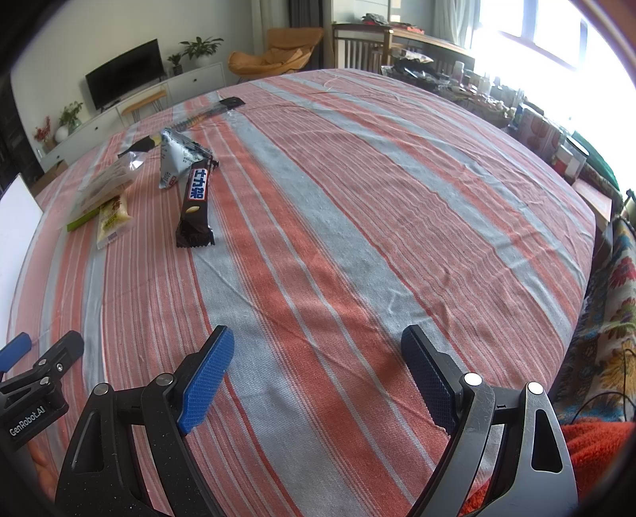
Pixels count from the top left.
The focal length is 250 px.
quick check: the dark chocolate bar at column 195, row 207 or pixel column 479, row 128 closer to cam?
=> the dark chocolate bar at column 195, row 207
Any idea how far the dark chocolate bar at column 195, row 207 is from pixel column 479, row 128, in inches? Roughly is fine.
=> 17 inches
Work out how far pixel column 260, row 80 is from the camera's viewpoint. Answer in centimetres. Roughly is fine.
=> 46 centimetres
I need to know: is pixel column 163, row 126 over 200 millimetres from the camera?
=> yes
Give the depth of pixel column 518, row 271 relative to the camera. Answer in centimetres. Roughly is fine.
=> 13 centimetres
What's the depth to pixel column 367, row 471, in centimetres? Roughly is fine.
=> 8 centimetres
